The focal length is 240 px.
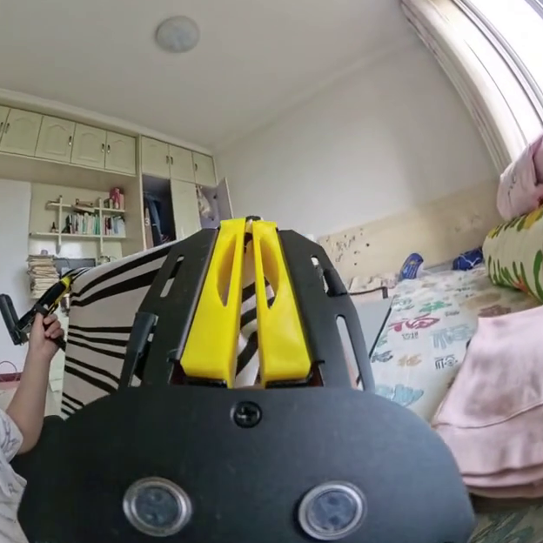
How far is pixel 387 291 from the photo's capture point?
8.317 feet

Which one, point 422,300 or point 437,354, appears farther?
point 422,300

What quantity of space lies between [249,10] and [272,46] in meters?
0.748

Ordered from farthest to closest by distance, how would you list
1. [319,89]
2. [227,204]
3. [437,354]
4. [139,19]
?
[227,204] → [319,89] → [139,19] → [437,354]

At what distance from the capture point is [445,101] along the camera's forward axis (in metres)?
2.429

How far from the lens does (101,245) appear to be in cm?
359.8

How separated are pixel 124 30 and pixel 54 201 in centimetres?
301.7

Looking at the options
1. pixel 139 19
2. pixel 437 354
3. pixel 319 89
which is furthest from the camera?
pixel 319 89

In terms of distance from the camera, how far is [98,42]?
1.739 meters

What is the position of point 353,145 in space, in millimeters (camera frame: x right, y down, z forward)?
(1334, -1912, 3396)

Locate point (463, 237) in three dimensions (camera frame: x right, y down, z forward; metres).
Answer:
(2.506, -0.330, 2.637)

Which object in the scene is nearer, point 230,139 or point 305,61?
point 305,61

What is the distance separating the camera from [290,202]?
415.6cm

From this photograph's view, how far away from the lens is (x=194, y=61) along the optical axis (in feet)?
8.562

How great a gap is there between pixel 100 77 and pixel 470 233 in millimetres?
5696

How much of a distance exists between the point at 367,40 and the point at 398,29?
1.924 feet

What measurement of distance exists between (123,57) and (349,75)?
3.683 meters

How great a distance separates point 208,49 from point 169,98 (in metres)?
1.164

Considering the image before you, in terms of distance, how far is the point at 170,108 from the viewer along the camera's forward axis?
134.97 inches

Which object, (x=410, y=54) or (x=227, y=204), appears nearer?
(x=410, y=54)

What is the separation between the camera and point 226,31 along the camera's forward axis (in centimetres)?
221.8

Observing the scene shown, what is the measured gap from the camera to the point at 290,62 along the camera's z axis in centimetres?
296.9

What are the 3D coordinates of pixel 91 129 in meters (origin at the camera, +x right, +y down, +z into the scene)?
(-3.126, -2.352, 3.029)
